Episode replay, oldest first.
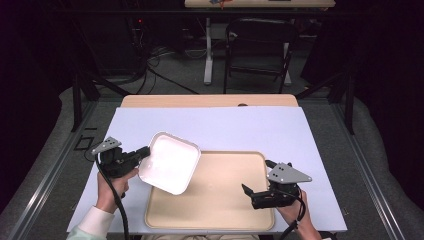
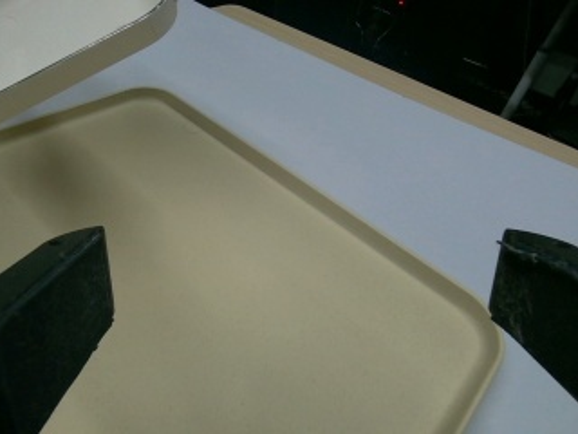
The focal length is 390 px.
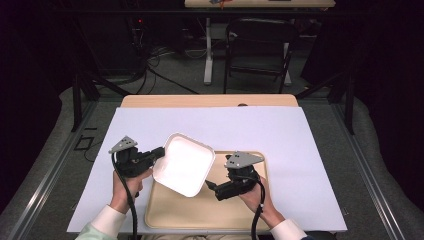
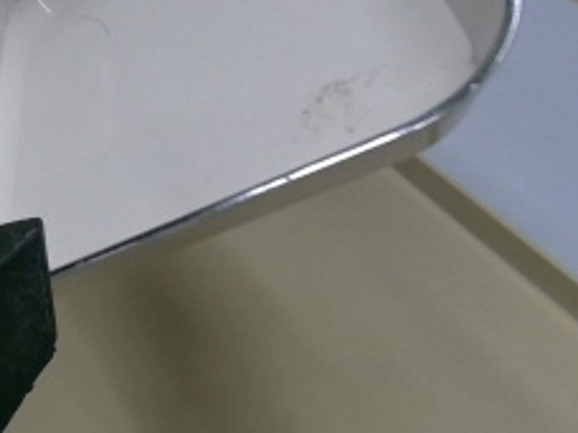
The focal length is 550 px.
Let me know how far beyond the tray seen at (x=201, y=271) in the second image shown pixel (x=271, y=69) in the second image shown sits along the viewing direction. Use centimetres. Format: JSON {"answer_cm": 22.7}
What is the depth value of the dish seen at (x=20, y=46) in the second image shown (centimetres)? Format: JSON {"answer_cm": 23.8}
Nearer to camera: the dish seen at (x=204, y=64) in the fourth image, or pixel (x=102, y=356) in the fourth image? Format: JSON {"answer": "dish seen at (x=204, y=64) in the fourth image"}
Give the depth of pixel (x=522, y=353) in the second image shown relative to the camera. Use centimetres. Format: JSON {"answer_cm": 24.2}
